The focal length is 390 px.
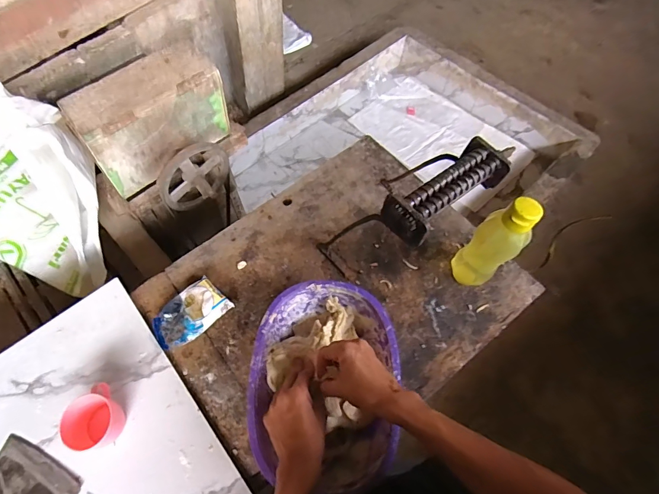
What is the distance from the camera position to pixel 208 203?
3.820ft

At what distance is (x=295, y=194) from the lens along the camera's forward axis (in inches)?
31.90

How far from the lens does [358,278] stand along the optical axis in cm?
72.9

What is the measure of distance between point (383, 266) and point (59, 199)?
2.742 ft

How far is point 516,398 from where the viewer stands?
1560 millimetres

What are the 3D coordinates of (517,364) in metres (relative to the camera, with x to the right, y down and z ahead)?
(0.726, 0.460, 1.605)

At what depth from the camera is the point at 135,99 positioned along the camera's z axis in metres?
0.822

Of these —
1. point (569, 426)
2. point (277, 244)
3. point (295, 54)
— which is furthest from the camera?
point (295, 54)

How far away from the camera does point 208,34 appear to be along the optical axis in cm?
167.8

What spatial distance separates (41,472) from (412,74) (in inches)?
89.94

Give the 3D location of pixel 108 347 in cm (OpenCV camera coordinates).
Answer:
(-38.0, 17.2, 62.8)

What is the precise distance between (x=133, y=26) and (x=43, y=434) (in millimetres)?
1463

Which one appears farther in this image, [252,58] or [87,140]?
[252,58]

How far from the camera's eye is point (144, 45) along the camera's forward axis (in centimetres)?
147.9

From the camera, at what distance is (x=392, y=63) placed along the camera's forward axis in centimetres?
212.2

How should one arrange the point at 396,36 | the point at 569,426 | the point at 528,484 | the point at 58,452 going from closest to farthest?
the point at 528,484 < the point at 58,452 < the point at 569,426 < the point at 396,36

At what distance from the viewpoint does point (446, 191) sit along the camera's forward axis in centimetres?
52.9

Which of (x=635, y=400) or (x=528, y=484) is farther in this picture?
(x=635, y=400)

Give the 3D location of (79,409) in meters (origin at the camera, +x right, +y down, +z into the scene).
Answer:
(-0.358, 0.233, 0.521)

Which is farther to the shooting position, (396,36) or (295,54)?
(295,54)

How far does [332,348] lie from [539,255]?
1.635m

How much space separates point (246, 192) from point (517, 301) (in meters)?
1.349

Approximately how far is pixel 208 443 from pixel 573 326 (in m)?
1.584
